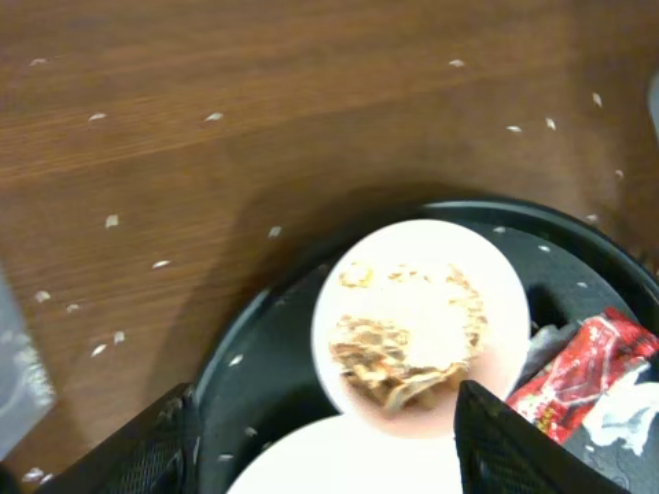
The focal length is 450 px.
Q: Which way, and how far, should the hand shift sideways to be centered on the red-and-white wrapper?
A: 0.176 m right.
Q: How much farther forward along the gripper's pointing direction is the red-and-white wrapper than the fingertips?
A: 0.150 m from the fingertips.
